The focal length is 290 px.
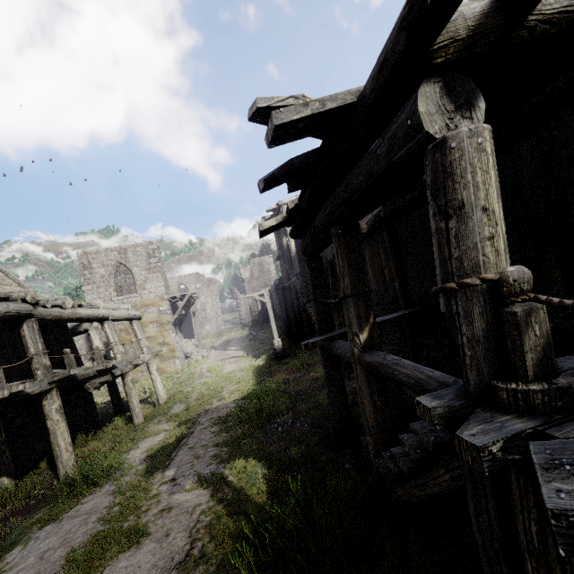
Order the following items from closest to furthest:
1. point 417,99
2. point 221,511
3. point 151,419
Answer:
point 417,99 → point 221,511 → point 151,419

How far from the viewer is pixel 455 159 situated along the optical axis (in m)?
1.91

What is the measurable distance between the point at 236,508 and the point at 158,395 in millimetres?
11727

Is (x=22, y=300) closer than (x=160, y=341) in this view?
Yes

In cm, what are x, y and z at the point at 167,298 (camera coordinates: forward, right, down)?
(2492, -1040, 97)

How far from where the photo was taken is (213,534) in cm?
411

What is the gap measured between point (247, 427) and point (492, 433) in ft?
25.1

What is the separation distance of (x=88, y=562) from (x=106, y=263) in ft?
78.5

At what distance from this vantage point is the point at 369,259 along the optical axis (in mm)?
8453

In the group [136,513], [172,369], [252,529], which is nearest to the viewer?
[252,529]

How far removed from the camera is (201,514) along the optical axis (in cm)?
458

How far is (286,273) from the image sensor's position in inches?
961

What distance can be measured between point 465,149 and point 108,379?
41.8 ft

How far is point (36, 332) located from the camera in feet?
27.4

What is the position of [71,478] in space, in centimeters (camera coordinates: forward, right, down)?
(700, -526, 467)

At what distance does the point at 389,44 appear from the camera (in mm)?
2021

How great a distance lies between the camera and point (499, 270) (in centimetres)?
183

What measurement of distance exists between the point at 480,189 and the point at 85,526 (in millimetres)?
7556

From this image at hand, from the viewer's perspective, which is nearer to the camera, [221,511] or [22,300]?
[221,511]

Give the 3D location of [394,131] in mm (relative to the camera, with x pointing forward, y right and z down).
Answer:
(2389, 892, -1295)

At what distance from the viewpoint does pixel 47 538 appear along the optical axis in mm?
4926

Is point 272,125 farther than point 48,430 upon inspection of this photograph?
No

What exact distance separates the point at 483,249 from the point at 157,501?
261 inches
